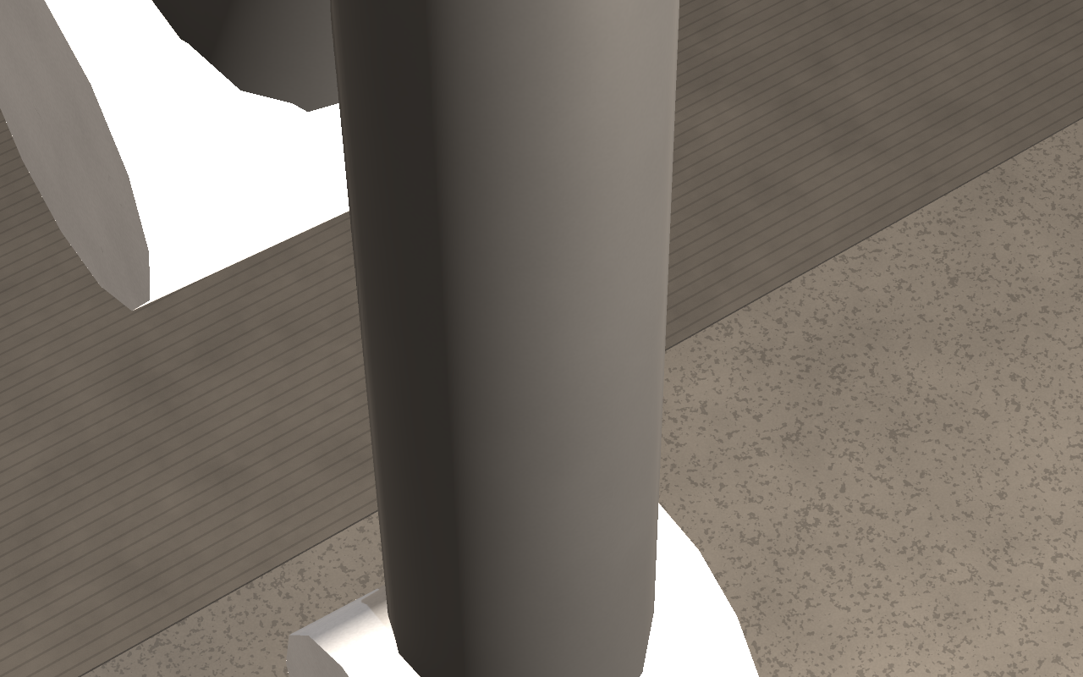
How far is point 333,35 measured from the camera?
18.41 inches

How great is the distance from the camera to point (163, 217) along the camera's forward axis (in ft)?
1.609

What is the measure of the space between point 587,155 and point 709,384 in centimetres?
49.5

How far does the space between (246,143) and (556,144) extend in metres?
0.075

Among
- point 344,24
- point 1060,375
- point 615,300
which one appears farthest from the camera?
point 1060,375

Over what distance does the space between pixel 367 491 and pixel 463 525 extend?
4.738ft

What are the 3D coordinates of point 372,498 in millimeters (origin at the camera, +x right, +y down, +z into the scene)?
(-133, 126, 1967)

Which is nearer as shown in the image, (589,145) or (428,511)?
(589,145)

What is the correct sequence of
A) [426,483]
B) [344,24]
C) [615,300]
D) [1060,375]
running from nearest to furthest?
[344,24] → [615,300] → [426,483] → [1060,375]

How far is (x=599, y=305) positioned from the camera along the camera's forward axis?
488 mm

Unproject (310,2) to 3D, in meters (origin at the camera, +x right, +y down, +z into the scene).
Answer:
(-0.043, -0.062, 0.462)

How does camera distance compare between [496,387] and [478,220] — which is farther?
[496,387]

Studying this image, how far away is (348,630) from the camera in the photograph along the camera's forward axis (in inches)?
23.96

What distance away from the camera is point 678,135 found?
7.321 feet

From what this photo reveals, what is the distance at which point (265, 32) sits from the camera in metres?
0.471

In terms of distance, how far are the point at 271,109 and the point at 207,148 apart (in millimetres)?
15

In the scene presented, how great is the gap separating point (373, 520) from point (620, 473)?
379mm

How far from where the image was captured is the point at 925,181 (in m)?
2.195

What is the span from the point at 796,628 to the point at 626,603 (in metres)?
0.309

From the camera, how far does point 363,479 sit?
197.9 cm

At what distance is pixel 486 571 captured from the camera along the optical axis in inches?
21.42

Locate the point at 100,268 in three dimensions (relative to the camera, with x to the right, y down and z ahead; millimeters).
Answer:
(-95, -15, 535)
